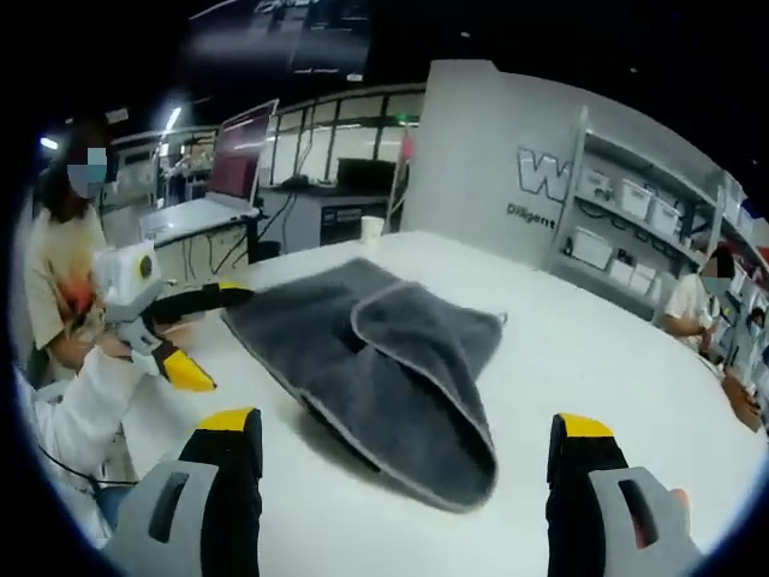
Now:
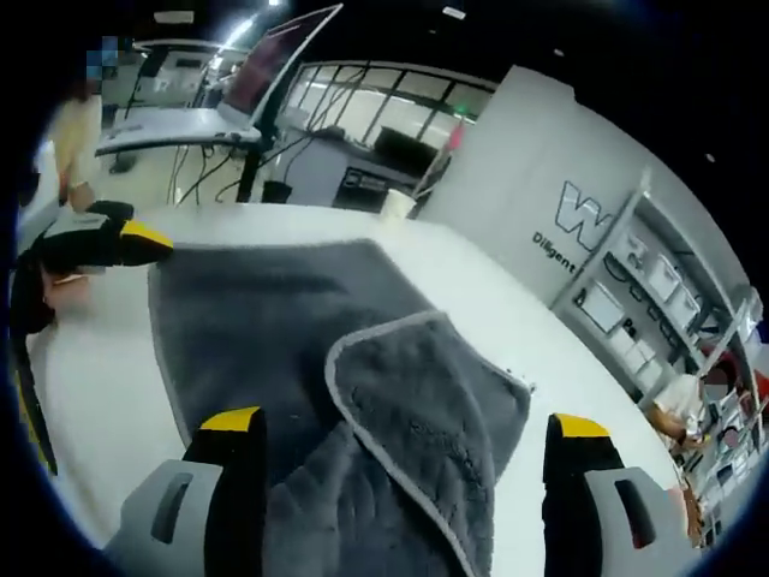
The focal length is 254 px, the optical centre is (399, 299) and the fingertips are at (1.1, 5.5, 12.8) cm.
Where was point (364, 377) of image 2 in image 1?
[374, 323]
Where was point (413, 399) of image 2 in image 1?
[405, 326]
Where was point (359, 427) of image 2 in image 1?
[377, 345]
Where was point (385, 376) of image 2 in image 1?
[386, 321]
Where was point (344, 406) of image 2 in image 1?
[365, 338]
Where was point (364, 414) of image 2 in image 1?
[378, 338]
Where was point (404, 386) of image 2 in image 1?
[399, 322]
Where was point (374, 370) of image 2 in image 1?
[379, 320]
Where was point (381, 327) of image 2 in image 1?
[375, 295]
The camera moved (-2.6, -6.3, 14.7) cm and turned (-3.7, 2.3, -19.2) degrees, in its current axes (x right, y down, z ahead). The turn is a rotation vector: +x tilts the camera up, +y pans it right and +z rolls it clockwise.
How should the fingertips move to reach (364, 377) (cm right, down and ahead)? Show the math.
In image 1: (374, 323)
Lens distortion: small
Without the rotation = (374, 323) rotated by (3.7, -2.3, 19.2) degrees = (360, 296)
Shift in y = 296 - 377 = -81 px
Pixels from centre = 296 - 299 = -3 px
Depth = (focal length * move down - pixels from centre * move ahead) / shift = (254 * (-6.3) - (-3) * 14.7) / (-81) = (-1600.2 - (-44.1)) / (-81) = -1556.1 / (-81) = 19.2 cm
Right of the camera ~ -2.7 cm
Down from the camera ~ 6.1 cm
From the fingertips = (right, down, depth) - fingertips = (-2.7, 6.1, 19.2) - (1.1, 5.5, 12.8) = (-3.8, 0.6, 6.4) cm
Is that point where the fingertips would close? no
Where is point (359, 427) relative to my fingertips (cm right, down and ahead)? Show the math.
In image 1: (377, 345)
Lens distortion: too large to triangulate
Depth ~ 15.2 cm
Right of the camera ~ -2.6 cm
Down from the camera ~ 8.5 cm
From the fingertips = (right, down, depth) - fingertips = (-2.6, 8.5, 15.2) - (1.1, 5.5, 12.8) = (-3.7, 3.0, 2.4) cm
Is that point where the fingertips would close? no
